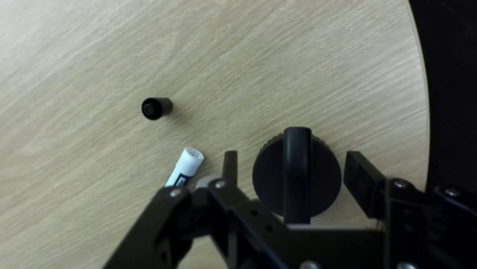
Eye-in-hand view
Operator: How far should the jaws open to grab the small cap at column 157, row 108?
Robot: 0.017 meters.
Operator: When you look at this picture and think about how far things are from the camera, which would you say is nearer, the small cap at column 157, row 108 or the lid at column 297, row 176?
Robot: The lid.
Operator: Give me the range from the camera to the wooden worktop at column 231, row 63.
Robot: 0.228 meters.
